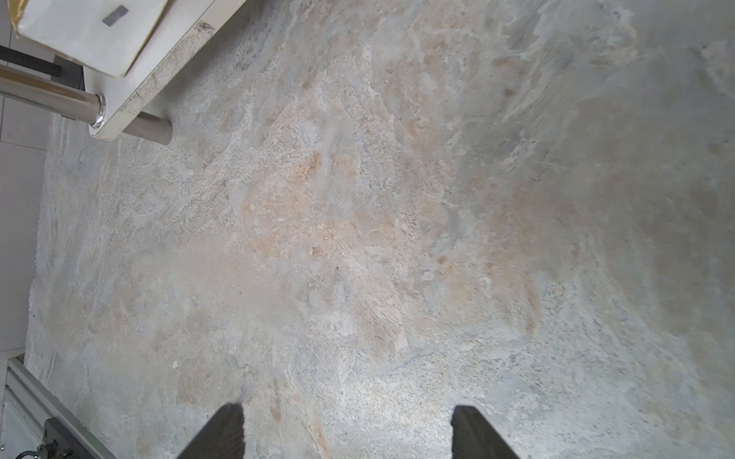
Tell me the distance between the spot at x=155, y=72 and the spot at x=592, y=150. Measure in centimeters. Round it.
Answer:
approximately 30 cm
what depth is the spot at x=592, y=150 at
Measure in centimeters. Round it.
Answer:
approximately 17 cm
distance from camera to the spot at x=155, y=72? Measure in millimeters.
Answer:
approximately 263 mm
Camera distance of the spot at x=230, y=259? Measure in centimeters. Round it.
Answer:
approximately 30 cm
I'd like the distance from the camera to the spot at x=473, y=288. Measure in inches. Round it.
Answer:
approximately 8 in
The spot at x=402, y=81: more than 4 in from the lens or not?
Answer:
yes
